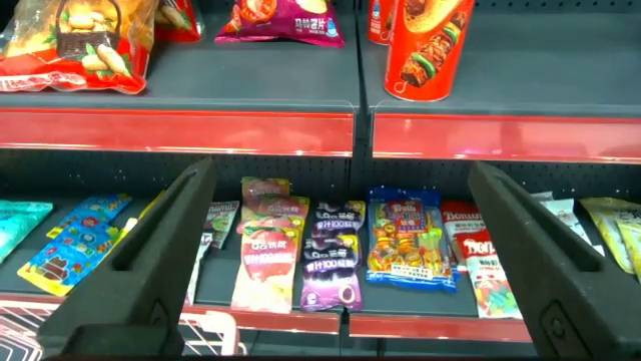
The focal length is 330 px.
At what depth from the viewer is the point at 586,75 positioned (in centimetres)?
33.7

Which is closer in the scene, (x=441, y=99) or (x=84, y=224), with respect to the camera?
(x=441, y=99)

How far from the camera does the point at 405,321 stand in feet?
1.901

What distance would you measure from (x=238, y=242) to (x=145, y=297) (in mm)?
637

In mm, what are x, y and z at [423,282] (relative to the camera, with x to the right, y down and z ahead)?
(186, 169, 592)

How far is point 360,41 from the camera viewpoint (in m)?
0.424

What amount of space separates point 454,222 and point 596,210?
341 millimetres

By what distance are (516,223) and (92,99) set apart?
1.225 feet

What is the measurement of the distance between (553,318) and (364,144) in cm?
24.2

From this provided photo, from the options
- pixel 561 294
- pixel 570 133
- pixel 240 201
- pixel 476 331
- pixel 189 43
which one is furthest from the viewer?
pixel 240 201

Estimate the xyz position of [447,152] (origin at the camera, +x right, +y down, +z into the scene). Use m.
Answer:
(0.115, -0.033, 0.297)

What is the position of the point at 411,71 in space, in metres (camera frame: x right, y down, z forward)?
(0.081, -0.105, 0.292)

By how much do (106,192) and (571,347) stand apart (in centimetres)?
92.6

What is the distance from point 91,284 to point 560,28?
59.4cm

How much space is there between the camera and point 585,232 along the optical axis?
0.708m

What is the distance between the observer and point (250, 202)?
2.504ft

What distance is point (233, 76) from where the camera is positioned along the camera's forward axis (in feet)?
1.146

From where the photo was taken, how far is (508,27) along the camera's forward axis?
0.457 m

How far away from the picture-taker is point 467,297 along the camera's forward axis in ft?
1.969

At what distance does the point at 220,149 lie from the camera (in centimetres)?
31.1

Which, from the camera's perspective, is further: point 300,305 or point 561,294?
point 300,305

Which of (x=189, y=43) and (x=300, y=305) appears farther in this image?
(x=300, y=305)

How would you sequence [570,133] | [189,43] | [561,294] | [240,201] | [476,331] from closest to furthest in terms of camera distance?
[561,294] < [570,133] < [189,43] < [476,331] < [240,201]
